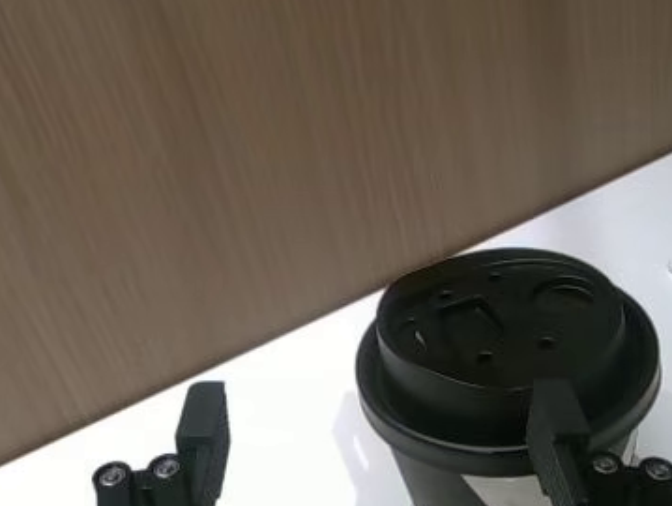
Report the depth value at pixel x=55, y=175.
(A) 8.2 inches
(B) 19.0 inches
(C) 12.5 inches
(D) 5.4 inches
C
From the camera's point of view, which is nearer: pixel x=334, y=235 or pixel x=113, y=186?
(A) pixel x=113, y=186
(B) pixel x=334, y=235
A
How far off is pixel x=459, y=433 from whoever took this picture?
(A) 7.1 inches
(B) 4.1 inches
A
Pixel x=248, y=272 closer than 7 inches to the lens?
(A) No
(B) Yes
A
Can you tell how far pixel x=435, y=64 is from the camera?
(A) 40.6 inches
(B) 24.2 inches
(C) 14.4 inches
C
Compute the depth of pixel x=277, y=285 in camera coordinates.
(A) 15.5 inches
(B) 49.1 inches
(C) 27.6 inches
A
